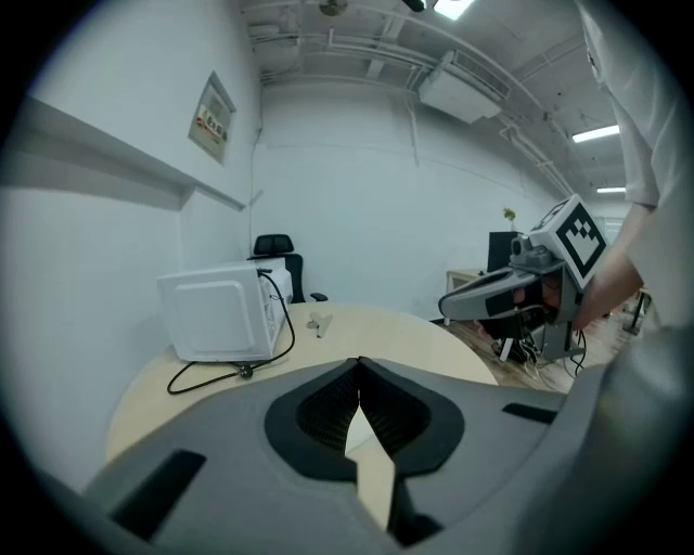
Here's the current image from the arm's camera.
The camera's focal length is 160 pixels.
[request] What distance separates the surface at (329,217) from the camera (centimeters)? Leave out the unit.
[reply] 151.3
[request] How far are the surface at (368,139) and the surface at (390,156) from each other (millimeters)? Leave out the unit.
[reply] 304
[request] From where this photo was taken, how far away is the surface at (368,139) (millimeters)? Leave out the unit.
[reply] 1426
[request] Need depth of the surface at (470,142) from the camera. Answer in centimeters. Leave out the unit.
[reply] 163.8
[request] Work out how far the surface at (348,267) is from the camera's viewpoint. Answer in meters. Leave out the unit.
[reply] 1.639
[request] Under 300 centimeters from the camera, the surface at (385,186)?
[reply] Yes.
